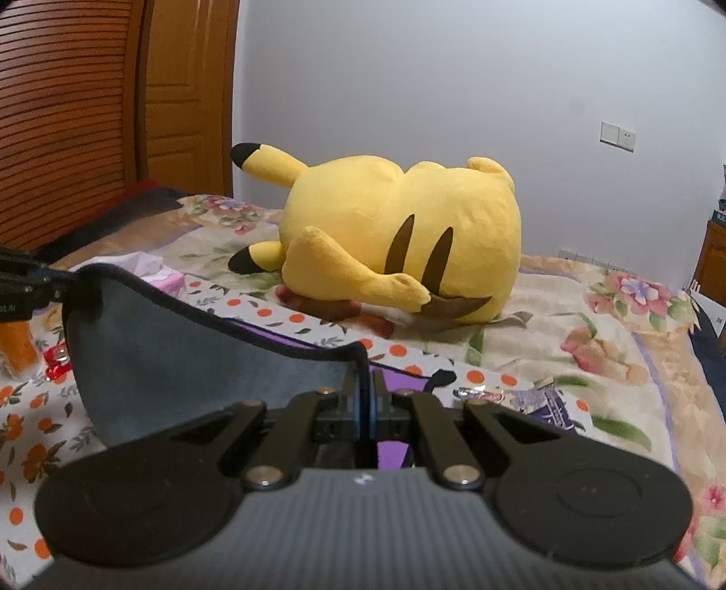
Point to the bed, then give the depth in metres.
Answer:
[567,345], 0.443 metres

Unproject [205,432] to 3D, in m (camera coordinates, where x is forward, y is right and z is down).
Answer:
(0.072, -0.039, 0.034)

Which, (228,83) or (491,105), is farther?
(228,83)

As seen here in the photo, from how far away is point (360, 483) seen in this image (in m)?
0.055

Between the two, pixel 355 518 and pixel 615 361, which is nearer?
pixel 355 518

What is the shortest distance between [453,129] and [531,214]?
50.5cm

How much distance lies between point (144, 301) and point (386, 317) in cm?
36.5

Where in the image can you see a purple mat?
(263,333)

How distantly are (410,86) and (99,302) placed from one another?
1.501 metres

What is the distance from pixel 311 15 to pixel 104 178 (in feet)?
4.347

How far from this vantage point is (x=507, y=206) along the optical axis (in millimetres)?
412

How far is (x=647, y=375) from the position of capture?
371 millimetres

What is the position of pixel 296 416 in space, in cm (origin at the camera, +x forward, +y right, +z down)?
(8.1, -1.7, 3.1)

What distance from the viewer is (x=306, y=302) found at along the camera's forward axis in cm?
50.7

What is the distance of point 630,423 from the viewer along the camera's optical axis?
0.954 feet

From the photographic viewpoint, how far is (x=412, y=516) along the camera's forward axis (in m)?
0.046

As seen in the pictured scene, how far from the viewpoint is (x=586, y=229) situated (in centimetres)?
123.0

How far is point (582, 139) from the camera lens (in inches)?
42.51

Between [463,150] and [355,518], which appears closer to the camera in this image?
[355,518]
